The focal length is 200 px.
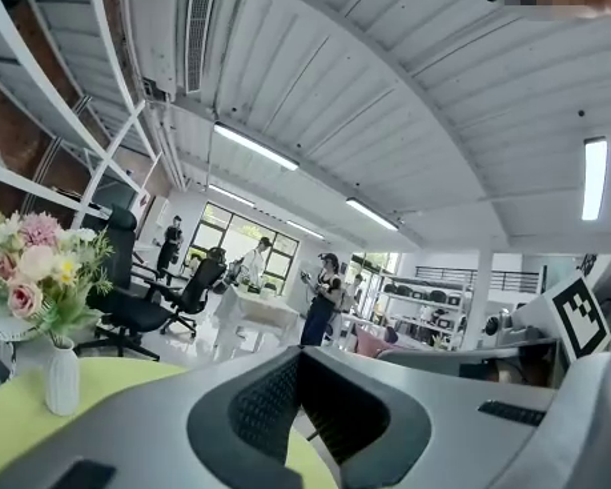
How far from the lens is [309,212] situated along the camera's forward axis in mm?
5096

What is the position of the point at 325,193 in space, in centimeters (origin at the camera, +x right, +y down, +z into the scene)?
(40.7, -103.1, 403.2)

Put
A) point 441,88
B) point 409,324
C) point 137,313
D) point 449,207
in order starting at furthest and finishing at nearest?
point 409,324
point 449,207
point 441,88
point 137,313

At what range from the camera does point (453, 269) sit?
384.4 centimetres

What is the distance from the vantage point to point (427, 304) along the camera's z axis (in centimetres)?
375.9

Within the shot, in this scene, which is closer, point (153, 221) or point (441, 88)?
point (441, 88)

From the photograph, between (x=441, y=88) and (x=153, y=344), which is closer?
(x=441, y=88)

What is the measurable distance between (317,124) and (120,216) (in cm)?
241.4

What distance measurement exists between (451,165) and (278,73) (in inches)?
93.10

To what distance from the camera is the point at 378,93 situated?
1.737 m

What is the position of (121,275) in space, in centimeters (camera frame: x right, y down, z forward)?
(-150.4, 23.9, 128.5)

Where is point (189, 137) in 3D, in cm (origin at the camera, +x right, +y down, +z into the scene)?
(-230.0, -216.7, 345.0)

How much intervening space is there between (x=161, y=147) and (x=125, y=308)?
3.397 meters

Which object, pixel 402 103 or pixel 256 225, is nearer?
pixel 402 103

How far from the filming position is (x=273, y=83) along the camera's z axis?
1.949m

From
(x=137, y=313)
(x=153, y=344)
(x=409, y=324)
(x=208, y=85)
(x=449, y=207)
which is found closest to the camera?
(x=137, y=313)

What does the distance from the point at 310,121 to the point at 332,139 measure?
0.380 meters

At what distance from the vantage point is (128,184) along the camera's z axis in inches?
68.74

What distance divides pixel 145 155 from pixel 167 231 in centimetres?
309.1

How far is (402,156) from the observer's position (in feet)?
8.097

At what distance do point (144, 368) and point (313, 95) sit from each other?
2627 mm

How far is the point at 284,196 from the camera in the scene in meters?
4.824

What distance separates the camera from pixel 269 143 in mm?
2917
